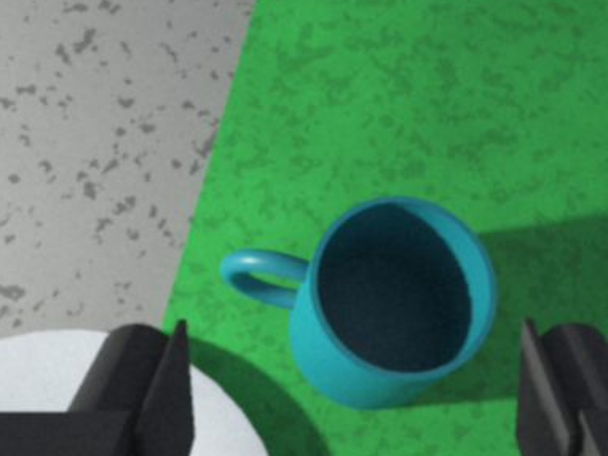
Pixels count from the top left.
The mug at [379, 300] lies at roughly 437 millimetres from the camera.
Pixel [146, 123] lies at roughly 461 millimetres from the camera.
Pixel [251, 278] lies at roughly 405 millimetres from the camera.
Pixel [355, 440] lies at roughly 416 millimetres from the camera.
Pixel [340, 385] lies at roughly 387 millimetres from the camera.
Pixel [56, 348] lies at roughly 401 millimetres from the camera.
